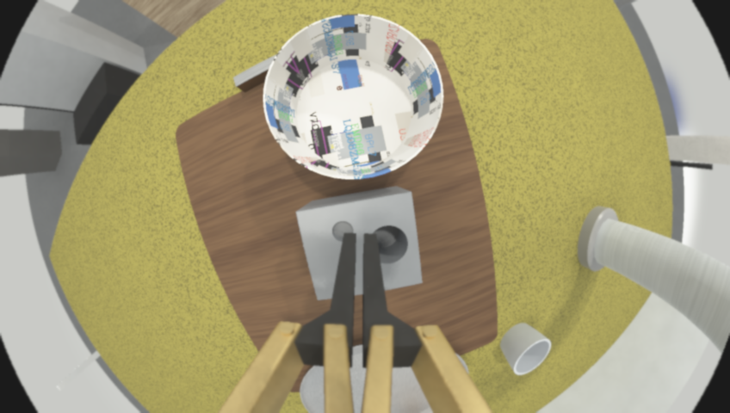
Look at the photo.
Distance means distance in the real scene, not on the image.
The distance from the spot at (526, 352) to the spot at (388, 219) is 11.3 inches.
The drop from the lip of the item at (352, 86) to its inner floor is 2.3 inches.
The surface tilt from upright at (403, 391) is 90°.
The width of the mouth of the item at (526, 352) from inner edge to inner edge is 2.0 inches.
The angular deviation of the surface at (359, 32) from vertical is 6°.
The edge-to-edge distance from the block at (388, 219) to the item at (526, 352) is 7.1 inches.
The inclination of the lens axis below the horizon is 81°.
